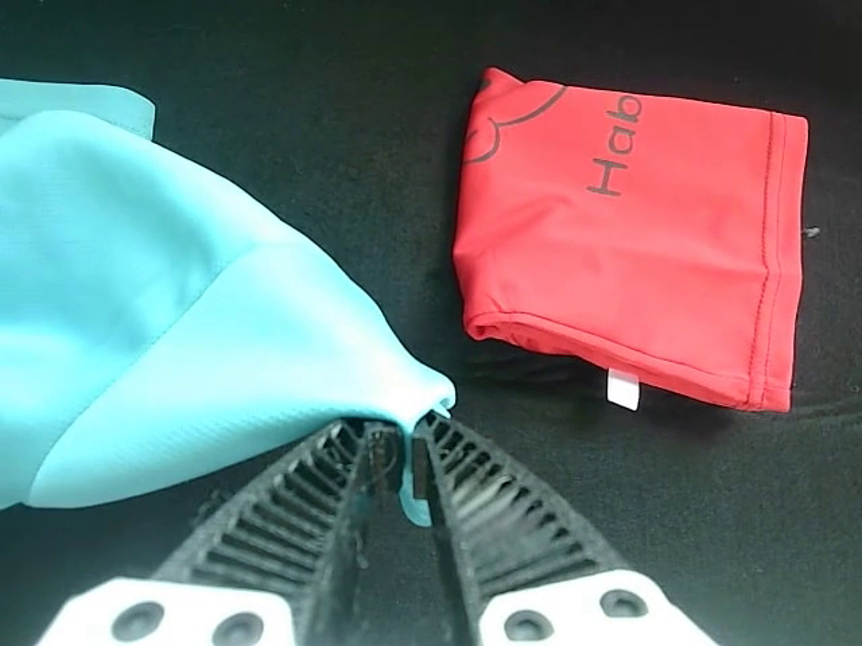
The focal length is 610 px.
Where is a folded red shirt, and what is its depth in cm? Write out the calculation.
Location: (633, 242)
Edge pixels: (457, 215), (802, 267)
Size in the image = √((802 − 457)² + (267 − 215)²) = 349 px
Physical size ≈ 15.5 cm
Distance = focal length × physical size ÷ size in the image = 610 × 15.5 ÷ 349 = 27.1 cm
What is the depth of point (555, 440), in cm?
26.9
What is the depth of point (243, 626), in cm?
7.3
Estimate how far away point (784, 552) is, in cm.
27.6
